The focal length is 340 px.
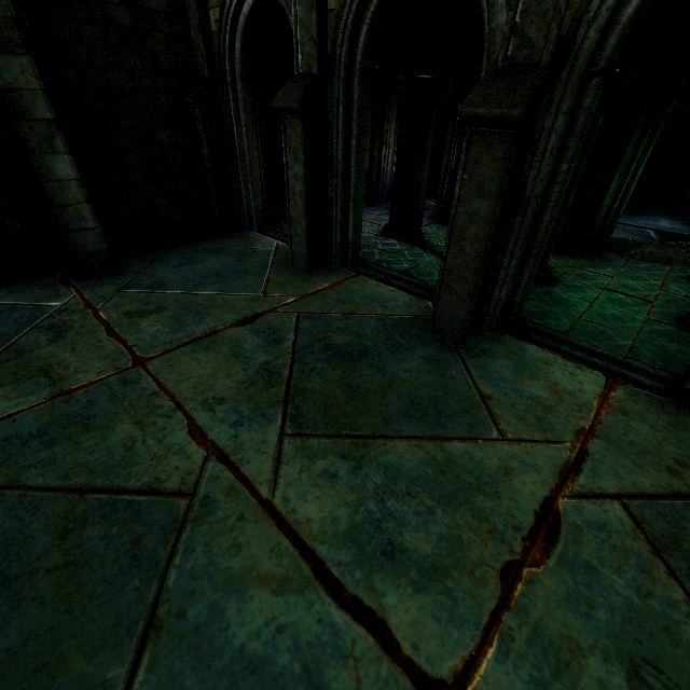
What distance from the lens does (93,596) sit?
224 cm

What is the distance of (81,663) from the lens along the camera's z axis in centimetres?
198

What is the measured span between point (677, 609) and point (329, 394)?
122 inches

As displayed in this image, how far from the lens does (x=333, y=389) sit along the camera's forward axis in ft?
12.9

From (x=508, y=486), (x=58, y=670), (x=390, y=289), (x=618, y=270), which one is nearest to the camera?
(x=58, y=670)

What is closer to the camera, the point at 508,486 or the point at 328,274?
the point at 508,486

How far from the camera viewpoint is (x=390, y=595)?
90.3 inches

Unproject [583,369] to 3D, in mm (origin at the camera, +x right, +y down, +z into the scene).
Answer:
(3036, 308, 4387)

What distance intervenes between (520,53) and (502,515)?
14.0 ft

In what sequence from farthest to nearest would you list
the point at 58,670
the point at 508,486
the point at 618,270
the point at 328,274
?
the point at 618,270 → the point at 328,274 → the point at 508,486 → the point at 58,670

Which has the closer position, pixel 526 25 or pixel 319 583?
pixel 319 583

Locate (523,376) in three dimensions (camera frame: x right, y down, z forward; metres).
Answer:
(2.18, 0.39, 4.22)

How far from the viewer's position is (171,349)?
4469 mm

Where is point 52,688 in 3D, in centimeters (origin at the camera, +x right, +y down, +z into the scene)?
(-160, 188, 189)

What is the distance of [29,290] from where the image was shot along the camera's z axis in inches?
225

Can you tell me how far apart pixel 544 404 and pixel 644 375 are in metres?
1.62

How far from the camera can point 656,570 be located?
2.46 meters

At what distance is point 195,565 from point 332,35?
255 inches

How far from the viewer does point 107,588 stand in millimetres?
2283

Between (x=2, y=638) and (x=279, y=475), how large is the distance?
73.0 inches

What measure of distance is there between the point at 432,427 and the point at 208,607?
2350mm

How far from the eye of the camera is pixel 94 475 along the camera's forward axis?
2955mm

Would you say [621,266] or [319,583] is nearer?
[319,583]
